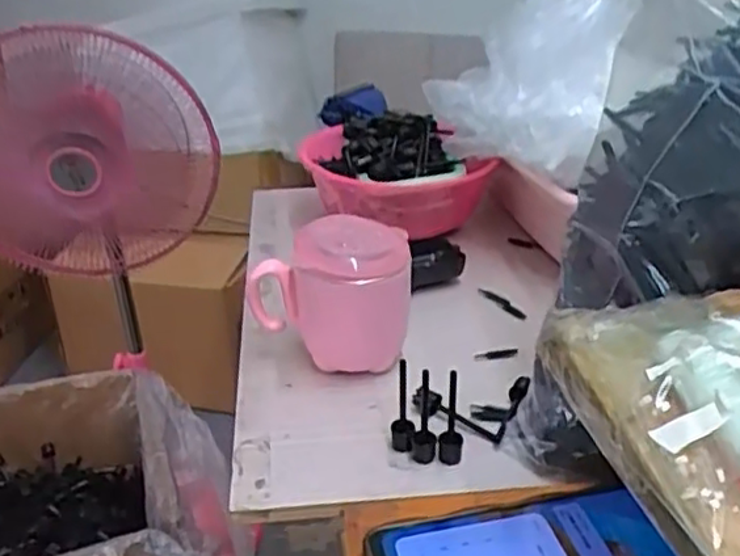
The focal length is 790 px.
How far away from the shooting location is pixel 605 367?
32.3 cm

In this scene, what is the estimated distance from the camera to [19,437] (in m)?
1.020

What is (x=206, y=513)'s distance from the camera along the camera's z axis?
101.3cm

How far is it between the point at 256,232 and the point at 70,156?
320mm

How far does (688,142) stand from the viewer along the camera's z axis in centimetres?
38.4

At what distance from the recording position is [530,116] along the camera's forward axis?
633 millimetres

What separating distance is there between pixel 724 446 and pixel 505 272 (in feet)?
1.459

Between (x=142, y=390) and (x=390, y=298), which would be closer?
(x=390, y=298)

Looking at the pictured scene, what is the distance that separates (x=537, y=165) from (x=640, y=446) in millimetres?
373

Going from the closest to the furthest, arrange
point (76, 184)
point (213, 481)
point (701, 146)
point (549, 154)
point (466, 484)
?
point (701, 146) < point (466, 484) < point (549, 154) < point (76, 184) < point (213, 481)

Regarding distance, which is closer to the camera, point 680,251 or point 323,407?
point 680,251

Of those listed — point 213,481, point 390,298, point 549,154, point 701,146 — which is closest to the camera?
point 701,146

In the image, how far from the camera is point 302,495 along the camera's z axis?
17.85 inches

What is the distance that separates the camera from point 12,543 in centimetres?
89.7

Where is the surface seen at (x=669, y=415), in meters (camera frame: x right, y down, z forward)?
(0.109, 0.050, 0.286)

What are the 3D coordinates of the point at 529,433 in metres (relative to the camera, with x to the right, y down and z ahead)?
(0.098, 0.096, 0.488)

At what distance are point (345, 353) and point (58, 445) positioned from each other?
65.9 centimetres

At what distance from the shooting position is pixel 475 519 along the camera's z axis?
420mm

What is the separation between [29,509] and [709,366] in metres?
0.877

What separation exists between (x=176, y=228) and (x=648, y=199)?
3.185 ft

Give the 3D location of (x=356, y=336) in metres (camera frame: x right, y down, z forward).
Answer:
(-0.009, 0.040, 0.542)

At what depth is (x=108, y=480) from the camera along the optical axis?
3.517 feet

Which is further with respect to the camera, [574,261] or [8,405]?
[8,405]
